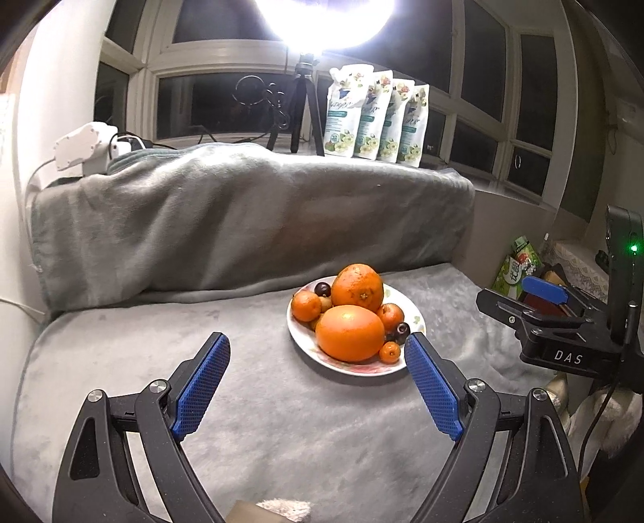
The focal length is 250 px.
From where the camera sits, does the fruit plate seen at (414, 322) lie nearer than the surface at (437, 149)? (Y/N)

Y.

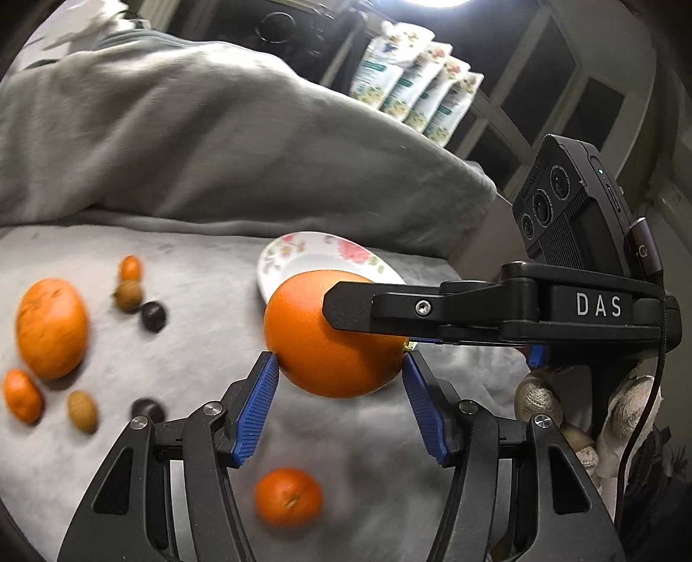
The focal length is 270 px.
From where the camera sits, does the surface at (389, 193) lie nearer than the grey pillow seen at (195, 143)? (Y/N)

N.

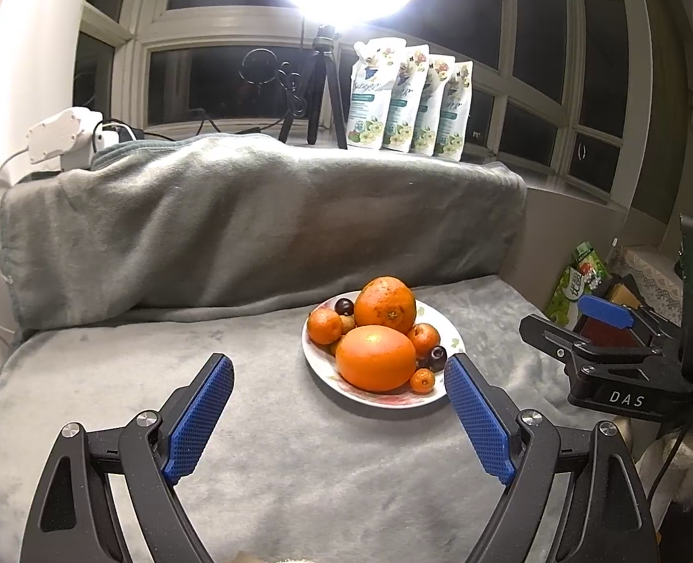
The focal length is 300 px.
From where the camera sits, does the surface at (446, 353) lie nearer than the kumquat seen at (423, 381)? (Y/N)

N.

